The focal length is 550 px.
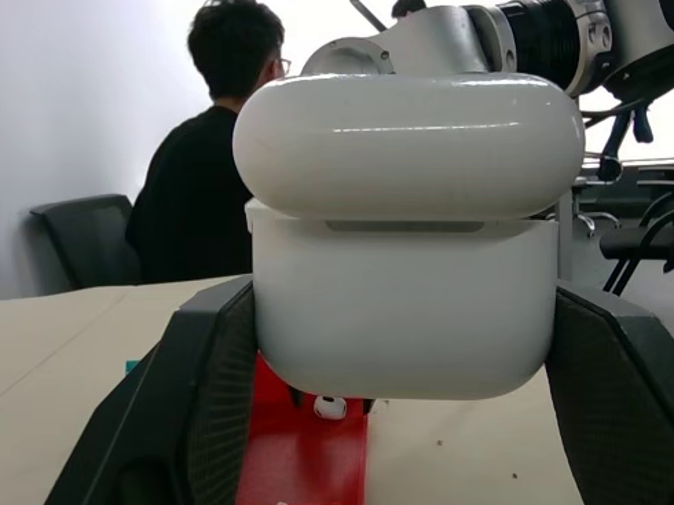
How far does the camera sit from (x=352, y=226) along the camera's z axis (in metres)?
0.086

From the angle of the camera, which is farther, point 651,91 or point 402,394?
point 651,91

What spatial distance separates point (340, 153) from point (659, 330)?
50 millimetres

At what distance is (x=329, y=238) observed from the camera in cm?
8.6

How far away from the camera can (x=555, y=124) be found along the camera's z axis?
7.4cm

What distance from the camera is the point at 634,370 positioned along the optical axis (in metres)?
0.065

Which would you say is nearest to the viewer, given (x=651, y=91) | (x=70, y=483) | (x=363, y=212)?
(x=70, y=483)

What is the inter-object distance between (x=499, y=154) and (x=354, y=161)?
20mm

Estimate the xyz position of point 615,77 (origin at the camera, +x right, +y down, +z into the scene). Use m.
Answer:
(0.161, -0.101, 0.304)

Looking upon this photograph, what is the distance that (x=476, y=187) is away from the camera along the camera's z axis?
75mm

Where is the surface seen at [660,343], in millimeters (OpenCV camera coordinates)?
(42, 12, 68)

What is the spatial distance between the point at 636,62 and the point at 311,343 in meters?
0.293

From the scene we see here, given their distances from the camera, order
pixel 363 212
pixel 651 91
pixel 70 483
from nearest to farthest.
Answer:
pixel 70 483
pixel 363 212
pixel 651 91

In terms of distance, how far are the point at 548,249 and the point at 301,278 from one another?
0.040 metres

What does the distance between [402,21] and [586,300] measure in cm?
24.6

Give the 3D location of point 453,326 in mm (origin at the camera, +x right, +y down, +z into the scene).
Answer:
(18, 12, 83)

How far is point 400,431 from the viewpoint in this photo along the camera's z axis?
0.307 meters

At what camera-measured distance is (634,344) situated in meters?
0.068

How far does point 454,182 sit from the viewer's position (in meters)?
0.075

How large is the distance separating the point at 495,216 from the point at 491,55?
0.244m

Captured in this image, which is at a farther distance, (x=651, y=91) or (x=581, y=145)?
(x=651, y=91)

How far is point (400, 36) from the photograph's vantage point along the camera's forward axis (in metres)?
0.290
